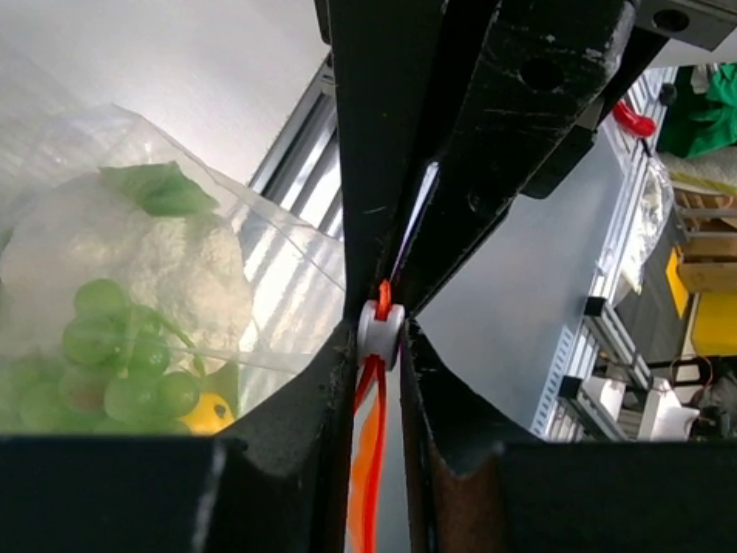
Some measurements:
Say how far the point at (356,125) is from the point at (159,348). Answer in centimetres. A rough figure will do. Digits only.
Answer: 18
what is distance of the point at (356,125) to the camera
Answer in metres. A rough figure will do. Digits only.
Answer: 0.14
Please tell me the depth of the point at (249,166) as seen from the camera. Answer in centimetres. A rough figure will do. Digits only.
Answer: 42
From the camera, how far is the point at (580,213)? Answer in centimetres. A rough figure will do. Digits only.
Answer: 81
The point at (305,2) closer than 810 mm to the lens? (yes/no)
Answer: Yes
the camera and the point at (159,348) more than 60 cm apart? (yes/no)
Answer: No
